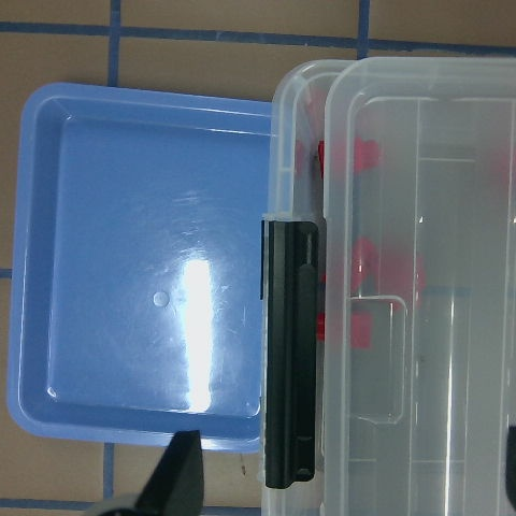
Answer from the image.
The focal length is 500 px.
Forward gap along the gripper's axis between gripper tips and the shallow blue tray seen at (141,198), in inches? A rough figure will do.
13 in.
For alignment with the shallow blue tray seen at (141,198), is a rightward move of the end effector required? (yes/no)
No.
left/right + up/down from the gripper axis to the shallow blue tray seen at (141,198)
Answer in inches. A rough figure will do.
7 in left; 3 in up.
